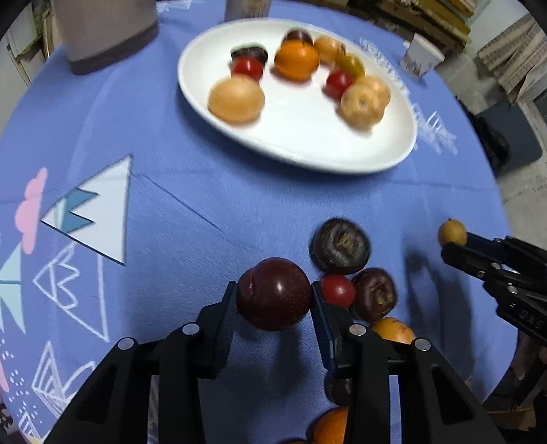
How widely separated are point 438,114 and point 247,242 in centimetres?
40.0

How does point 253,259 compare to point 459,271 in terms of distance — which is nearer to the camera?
point 253,259

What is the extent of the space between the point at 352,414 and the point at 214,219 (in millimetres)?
142

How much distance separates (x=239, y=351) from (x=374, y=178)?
0.619 ft

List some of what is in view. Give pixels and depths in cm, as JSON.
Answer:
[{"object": "dark red plum", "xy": [274, 292], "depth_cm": 10.3}]

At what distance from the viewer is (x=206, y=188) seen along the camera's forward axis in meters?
0.160

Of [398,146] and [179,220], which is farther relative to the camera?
[398,146]

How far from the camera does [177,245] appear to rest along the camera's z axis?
145 millimetres

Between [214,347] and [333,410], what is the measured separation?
13.9 cm

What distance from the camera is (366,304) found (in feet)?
0.467

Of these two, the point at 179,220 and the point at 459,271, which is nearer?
the point at 179,220

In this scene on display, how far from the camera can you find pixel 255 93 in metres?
0.154

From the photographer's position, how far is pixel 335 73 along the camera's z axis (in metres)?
0.193

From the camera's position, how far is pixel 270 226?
162 millimetres

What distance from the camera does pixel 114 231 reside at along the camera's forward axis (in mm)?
137

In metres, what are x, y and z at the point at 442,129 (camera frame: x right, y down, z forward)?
(0.281, -0.160, 0.272)

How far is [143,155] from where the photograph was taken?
0.518ft

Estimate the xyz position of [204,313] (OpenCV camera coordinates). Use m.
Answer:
(-0.029, 0.038, 0.085)
